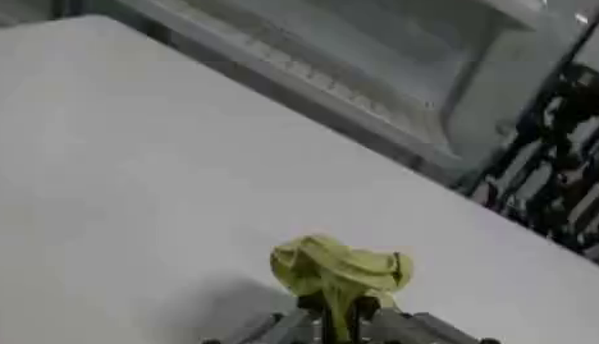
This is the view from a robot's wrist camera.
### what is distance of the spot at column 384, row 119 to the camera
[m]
1.024 meters

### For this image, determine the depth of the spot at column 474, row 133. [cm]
105.2 centimeters

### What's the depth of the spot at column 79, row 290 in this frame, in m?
0.218 meters

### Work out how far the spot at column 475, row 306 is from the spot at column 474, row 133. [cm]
76.1 centimeters

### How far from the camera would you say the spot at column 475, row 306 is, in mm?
378 millimeters

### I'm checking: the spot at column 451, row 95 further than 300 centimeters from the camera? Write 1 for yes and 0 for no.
0

